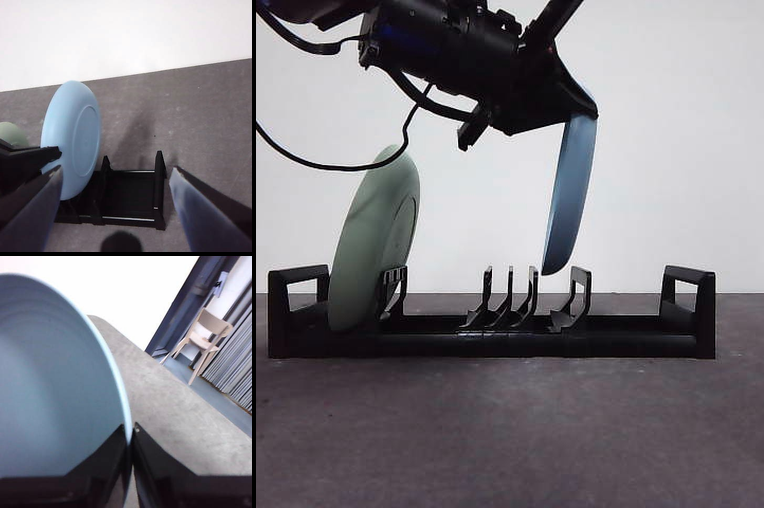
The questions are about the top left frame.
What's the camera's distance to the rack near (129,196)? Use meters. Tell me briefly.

Roughly 0.480 metres from the viewpoint.

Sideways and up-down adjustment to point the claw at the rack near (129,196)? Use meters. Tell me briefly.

0.025 metres right and 0.237 metres down in the tool frame.

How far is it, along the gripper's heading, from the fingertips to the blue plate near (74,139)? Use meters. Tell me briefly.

It's 0.222 metres.

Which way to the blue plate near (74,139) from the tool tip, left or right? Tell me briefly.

From what I can see, left.

